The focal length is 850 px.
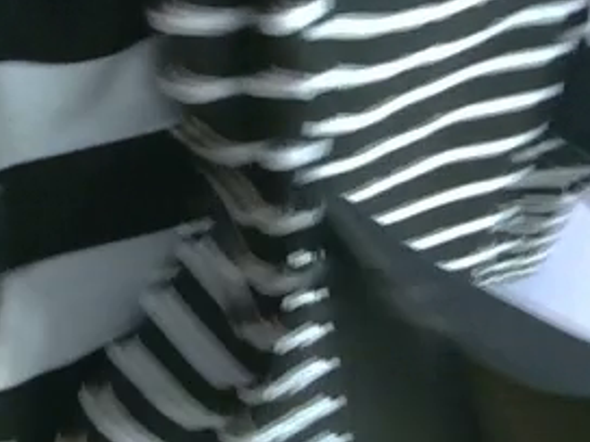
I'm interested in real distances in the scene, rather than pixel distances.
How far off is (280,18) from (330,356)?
2.07 inches

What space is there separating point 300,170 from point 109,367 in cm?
5.1

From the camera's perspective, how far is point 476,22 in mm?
171

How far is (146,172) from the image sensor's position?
148 mm

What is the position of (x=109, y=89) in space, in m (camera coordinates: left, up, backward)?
(0.031, 0.022, -0.138)

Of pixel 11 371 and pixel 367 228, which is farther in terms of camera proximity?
pixel 11 371

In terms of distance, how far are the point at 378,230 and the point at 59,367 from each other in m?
0.07

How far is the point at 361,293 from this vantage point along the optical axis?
0.12m

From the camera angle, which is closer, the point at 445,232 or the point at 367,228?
the point at 367,228

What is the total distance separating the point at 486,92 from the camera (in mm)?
182

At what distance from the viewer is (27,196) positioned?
13.8 cm

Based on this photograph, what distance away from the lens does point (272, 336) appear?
0.15 meters

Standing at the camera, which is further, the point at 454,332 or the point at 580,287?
the point at 580,287

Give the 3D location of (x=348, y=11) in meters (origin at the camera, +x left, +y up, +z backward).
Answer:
(-0.009, 0.035, -0.140)

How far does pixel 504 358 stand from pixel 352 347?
42 mm

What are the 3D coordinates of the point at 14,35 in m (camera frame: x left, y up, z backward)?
(0.044, 0.029, -0.127)

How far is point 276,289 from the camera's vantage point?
0.487 feet

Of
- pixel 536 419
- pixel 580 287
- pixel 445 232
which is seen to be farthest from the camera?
pixel 580 287

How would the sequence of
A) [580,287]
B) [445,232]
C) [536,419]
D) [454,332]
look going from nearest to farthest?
[536,419] → [454,332] → [445,232] → [580,287]

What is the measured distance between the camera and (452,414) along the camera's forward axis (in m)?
0.08

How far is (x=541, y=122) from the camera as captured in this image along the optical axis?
0.20m

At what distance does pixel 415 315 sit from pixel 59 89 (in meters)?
0.07
